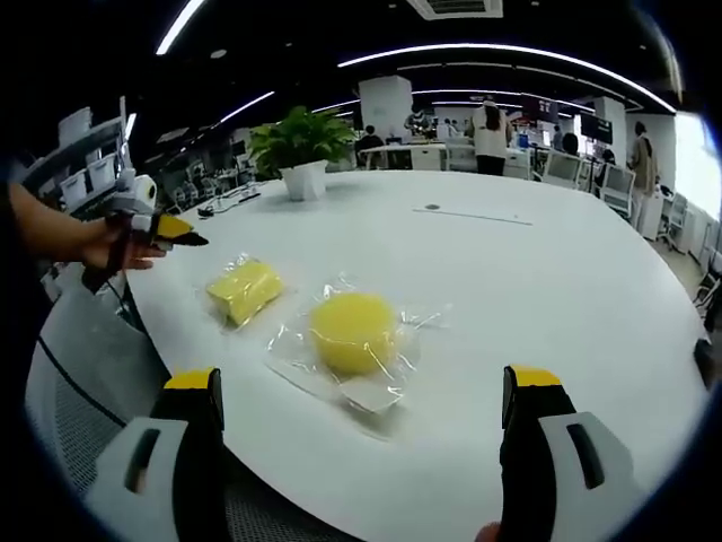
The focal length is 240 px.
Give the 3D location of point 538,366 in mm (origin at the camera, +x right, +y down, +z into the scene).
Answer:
(167, 95, 166)

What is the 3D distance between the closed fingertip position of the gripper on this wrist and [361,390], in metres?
0.08

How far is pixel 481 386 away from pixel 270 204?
2.883 ft

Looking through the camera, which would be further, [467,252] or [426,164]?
[426,164]

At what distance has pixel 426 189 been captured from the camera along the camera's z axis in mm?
726

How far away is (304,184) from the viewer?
2.455 feet

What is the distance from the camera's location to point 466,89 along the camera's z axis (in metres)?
4.29

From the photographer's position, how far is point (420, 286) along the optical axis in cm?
30.2

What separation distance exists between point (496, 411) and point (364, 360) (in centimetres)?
12.2

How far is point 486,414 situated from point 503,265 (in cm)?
23.7

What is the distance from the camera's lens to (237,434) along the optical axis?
14.7cm

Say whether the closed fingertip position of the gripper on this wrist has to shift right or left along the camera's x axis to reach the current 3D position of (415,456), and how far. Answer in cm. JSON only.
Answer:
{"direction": "right", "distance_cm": 2.6}

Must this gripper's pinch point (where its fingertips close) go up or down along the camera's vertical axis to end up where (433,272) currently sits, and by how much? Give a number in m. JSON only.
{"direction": "up", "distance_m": 0.047}

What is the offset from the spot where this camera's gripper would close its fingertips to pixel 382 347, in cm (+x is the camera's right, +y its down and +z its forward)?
(0.5, 1.2, 6.3)

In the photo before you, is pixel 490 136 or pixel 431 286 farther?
pixel 490 136

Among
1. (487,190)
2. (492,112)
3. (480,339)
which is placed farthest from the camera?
(492,112)

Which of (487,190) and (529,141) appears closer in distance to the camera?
(487,190)

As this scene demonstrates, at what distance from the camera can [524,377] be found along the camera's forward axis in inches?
2.97

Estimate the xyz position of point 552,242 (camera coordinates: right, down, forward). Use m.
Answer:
(0.365, -0.048, 0.351)

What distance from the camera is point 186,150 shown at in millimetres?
4171

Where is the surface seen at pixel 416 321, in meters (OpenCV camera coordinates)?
(0.058, 0.059, 0.250)

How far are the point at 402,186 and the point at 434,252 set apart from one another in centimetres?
48.0

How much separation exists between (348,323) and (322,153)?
65.9 cm

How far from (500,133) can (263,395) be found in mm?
2838

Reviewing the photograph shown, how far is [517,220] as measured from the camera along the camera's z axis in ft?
1.48

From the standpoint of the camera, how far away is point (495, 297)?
259 millimetres

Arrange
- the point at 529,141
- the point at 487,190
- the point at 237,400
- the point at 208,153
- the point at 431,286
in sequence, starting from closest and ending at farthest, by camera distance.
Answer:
1. the point at 237,400
2. the point at 431,286
3. the point at 487,190
4. the point at 529,141
5. the point at 208,153
